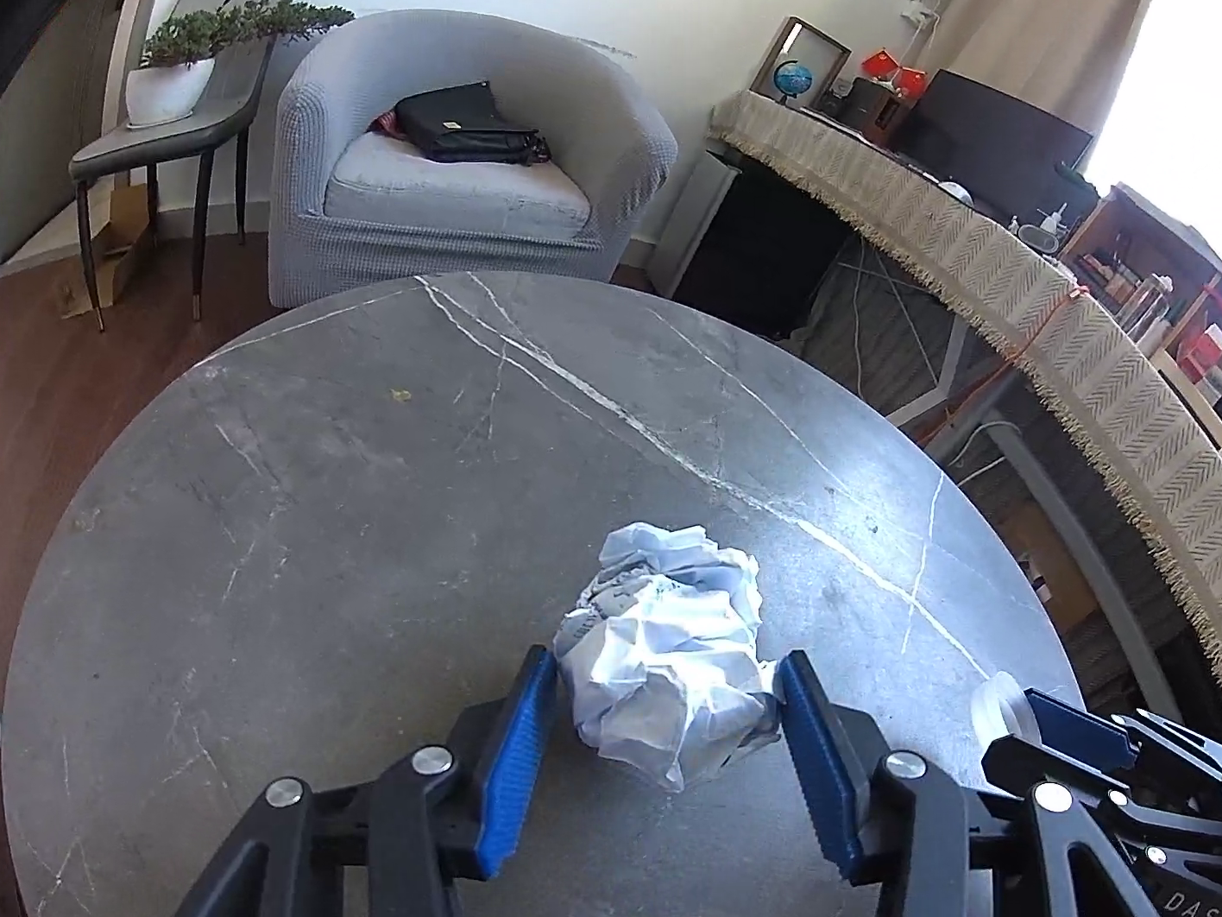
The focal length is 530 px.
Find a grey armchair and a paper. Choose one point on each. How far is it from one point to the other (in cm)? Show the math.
Grey armchair: at (361, 208), depth ≈ 63.6 cm
Paper: at (668, 684), depth ≈ 9.7 cm
Offset in the image plane ≈ 72.8 cm
Depth offset = 63.6 − 9.7 = 53.9 cm
Distance = √(offset in the image plane² + depth offset²) = √(72.8² + 53.9²) = 90.6 cm
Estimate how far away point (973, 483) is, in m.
1.054
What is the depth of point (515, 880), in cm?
9.9
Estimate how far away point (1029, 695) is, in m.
0.160
